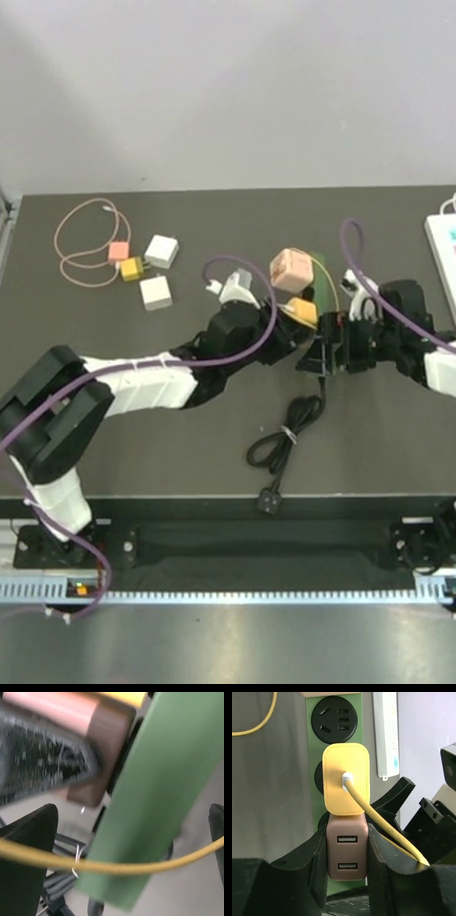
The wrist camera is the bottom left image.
Query: Give the lateral move that would center the gripper on the green strip at pixel <194, 743>. A rough figure will do.
Result: Roughly 22 mm right for the green strip at pixel <194, 743>.
Query: Find the distance between the green strip at pixel <194, 743> and the camera. A rough figure will do.
Result: 87 mm.
